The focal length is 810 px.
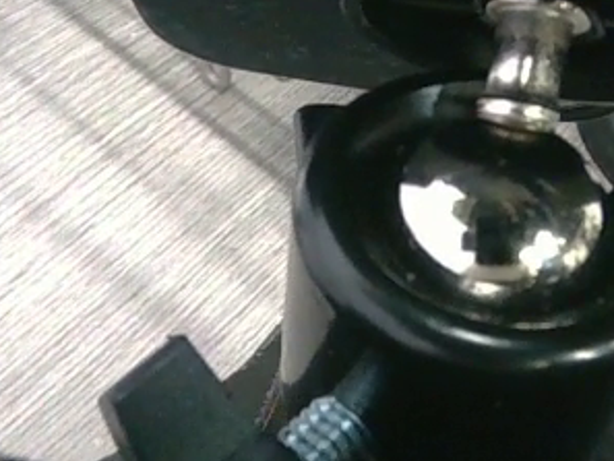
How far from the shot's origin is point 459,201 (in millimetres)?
61

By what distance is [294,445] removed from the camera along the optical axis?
0.064 metres

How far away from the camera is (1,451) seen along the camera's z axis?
22.2cm

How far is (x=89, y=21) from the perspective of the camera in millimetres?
314

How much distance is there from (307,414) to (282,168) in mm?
218

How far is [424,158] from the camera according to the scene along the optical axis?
6.4 cm

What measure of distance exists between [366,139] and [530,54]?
0.58 inches

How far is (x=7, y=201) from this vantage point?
0.873 feet

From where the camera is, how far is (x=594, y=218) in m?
0.062

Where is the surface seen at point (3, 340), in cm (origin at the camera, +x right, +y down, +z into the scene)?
(-8.4, 3.1, 24.0)

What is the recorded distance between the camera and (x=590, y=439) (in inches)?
2.53

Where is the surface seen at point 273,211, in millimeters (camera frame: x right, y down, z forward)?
(-10, -6, 270)

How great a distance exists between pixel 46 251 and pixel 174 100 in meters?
0.072

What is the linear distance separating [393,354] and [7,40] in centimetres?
28.2

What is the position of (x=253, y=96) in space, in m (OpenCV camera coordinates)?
(-0.019, -0.049, 0.299)

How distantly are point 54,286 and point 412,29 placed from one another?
0.201 meters

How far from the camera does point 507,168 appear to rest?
6.3cm

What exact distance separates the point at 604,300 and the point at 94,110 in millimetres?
254
